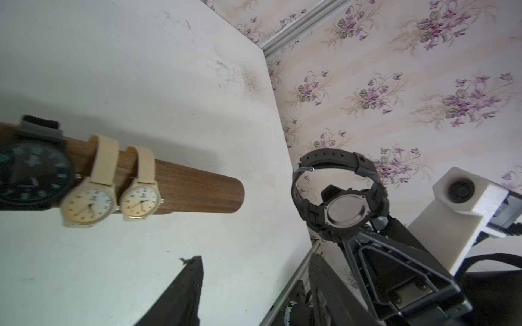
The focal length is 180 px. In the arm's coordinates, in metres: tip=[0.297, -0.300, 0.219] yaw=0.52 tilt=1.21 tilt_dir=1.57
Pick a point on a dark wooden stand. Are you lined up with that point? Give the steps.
Dark wooden stand: pixel (193, 190)
Spot straight below the gripper: (112, 262)
Error right in the image ≈ 0.034 m
Error up in the image ≈ 0.072 m
Image right, in the arm's axes = (cos(yaw), sin(yaw)) = (cos(0.52), sin(0.52)) = (0.868, 0.497)
Image up, in the arm's axes = (-sin(yaw), cos(yaw)) = (-0.497, 0.868)
Move = error right × image right + error up × image up = 0.034 × (0.868, 0.497) + 0.072 × (-0.497, 0.868) = (-0.006, 0.079) m
New position = tip + move = (0.297, -0.300) + (-0.006, 0.079) = (0.291, -0.221) m
Distance to move = √((-0.006)² + 0.079²) = 0.079 m
Lined up (within 0.02 m)? 0.079 ≥ 0.02, so no
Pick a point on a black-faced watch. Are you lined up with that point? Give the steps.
Black-faced watch: pixel (350, 207)
Spot straight below the gripper: (112, 262)
Error right in the image ≈ 0.101 m
Error up in the image ≈ 0.042 m
Image right, in the arm's axes = (cos(yaw), sin(yaw)) = (cos(0.52), sin(0.52)) = (0.868, 0.497)
Image up, in the arm's axes = (-sin(yaw), cos(yaw)) = (-0.497, 0.868)
Move = error right × image right + error up × image up = 0.101 × (0.868, 0.497) + 0.042 × (-0.497, 0.868) = (0.067, 0.087) m
New position = tip + move = (0.297, -0.300) + (0.067, 0.087) = (0.364, -0.213) m
Distance to move = √(0.067² + 0.087²) = 0.110 m
Lined up (within 0.02 m)? 0.110 ≥ 0.02, so no
